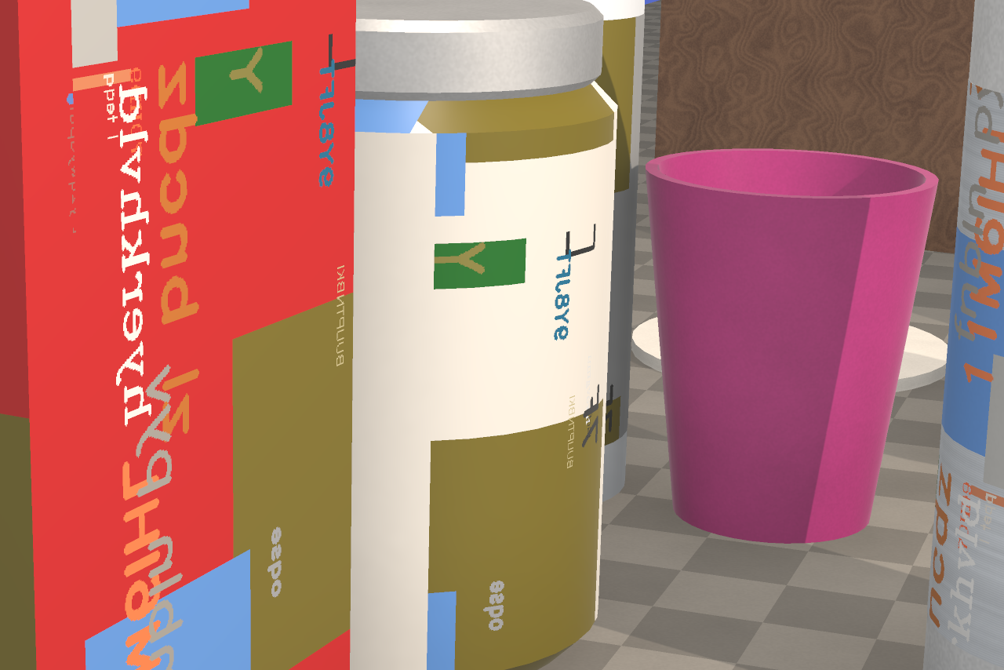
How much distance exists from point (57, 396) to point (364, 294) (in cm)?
11.3

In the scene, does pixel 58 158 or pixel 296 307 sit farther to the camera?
pixel 296 307

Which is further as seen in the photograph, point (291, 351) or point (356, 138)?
point (356, 138)

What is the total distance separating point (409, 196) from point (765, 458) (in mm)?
153

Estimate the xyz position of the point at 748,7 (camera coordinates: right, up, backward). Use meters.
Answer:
(0.101, 0.134, -0.889)

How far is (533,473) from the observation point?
16.69 inches

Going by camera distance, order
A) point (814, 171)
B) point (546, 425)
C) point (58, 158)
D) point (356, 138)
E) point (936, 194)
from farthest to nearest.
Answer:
point (936, 194) > point (814, 171) > point (546, 425) > point (356, 138) > point (58, 158)

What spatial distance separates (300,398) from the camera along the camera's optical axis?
361 millimetres

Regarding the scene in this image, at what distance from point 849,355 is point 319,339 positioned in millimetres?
185

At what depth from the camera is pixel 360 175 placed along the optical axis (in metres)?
0.400

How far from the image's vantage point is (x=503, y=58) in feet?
1.322

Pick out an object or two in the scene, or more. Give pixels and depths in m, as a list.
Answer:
- cup (782, 331): 0.507 m

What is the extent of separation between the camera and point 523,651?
43.2 centimetres

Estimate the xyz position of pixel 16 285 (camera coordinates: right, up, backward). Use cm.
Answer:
(-6.5, 0.7, -29.1)

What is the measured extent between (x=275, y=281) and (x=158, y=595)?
54mm

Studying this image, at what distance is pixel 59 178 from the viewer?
0.963 feet

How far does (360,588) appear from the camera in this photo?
41.9 cm

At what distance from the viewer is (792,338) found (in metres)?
0.507
